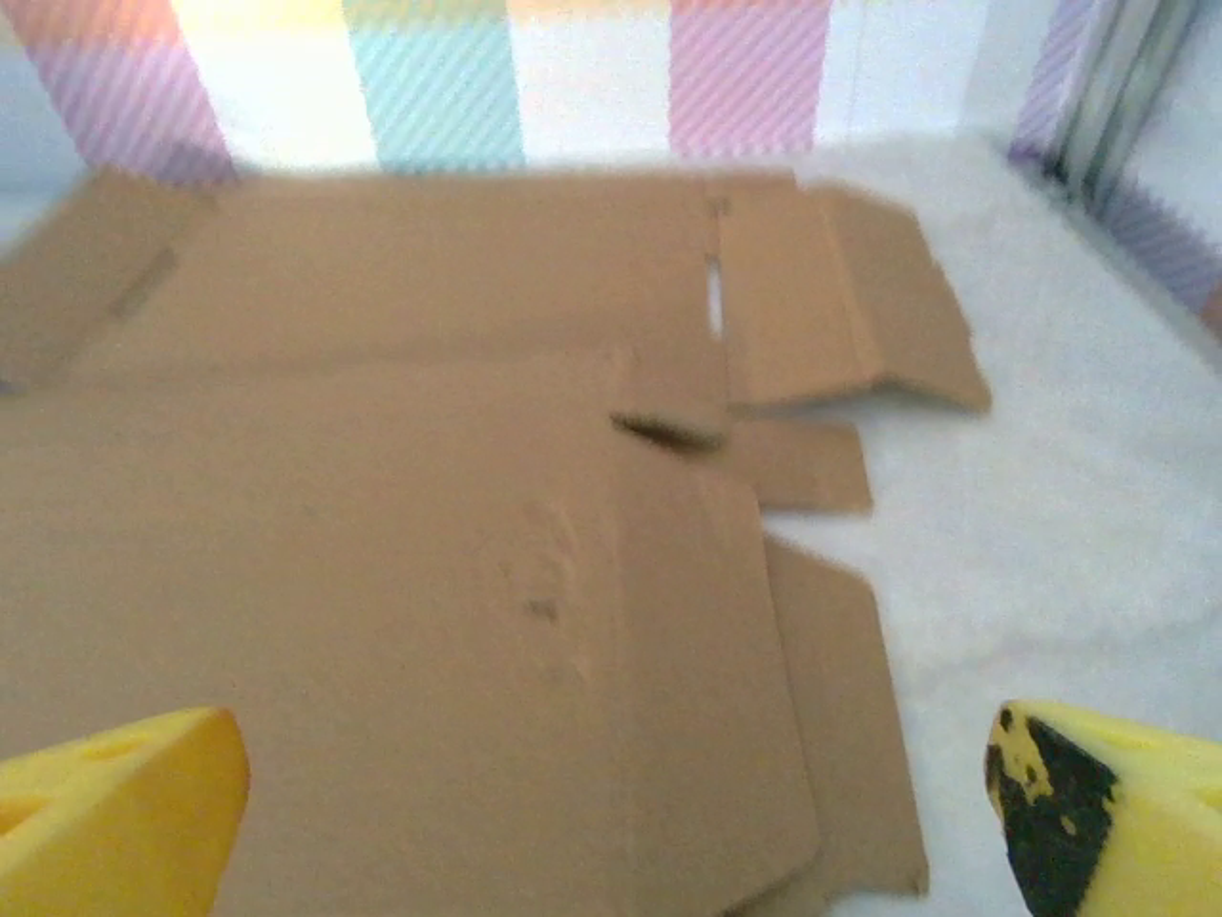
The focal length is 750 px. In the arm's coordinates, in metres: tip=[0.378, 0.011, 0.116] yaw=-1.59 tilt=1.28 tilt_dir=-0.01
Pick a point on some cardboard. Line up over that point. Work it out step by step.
Cardboard: pixel (421, 574)
Spot straight below the gripper: below the picture
Offset right in the picture: about -0.058 m
Offset up in the picture: about 0.094 m
Picture right, in the arm's axes = (cos(yaw), sin(yaw)) = (cos(-1.59), sin(-1.59)) = (-0.019, -1.000)
Picture up, in the arm's axes = (-sin(yaw), cos(yaw)) = (1.000, -0.019)
Move = offset right * picture right + offset up * picture up = -0.058 * (-0.019, -1.000) + 0.094 * (1.000, -0.019) = (0.095, 0.056) m
Target = tip + move = (0.378, 0.011) + (0.095, 0.056) = (0.473, 0.067) m
Length of the move = sqrt(0.095^2 + 0.056^2) = 0.110 m
Lined up to begin with (within 0.02 m)? 0.110 >= 0.02, so no
